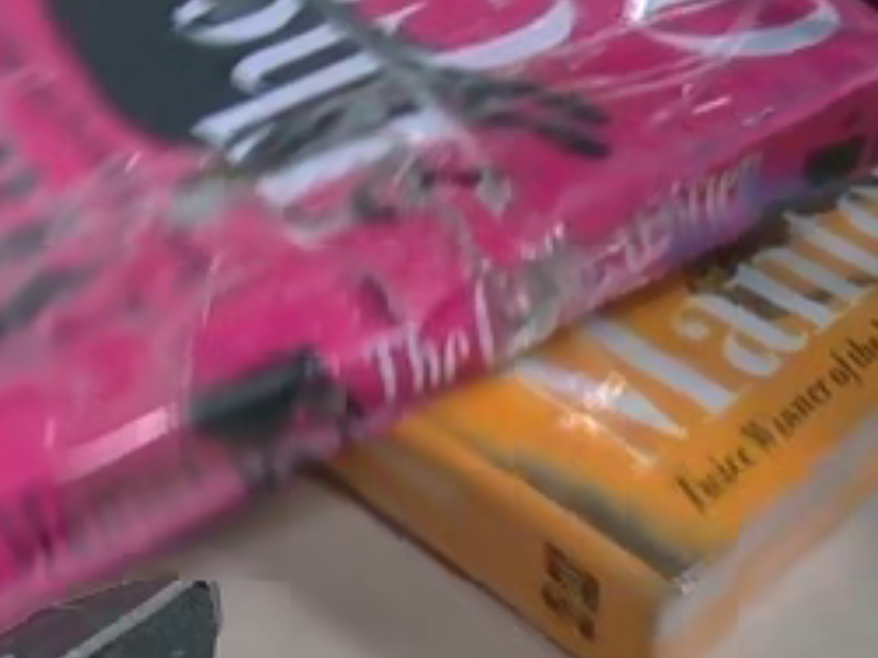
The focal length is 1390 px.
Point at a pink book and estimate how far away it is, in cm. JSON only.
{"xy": [99, 211], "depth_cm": 21.7}
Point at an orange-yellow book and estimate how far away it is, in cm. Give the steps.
Position in the image: (743, 404)
Edges: (658, 289), (809, 550)
Size in the image = √((809 − 658)² + (550 − 289)²) = 302 px
True size ≈ 5.4 cm
Depth = focal length × true size / size in the image = 1390 × 5.4 / 302 = 24.9 cm
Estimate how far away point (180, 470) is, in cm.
19.3
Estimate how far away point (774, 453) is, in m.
0.226
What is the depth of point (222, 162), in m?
0.227
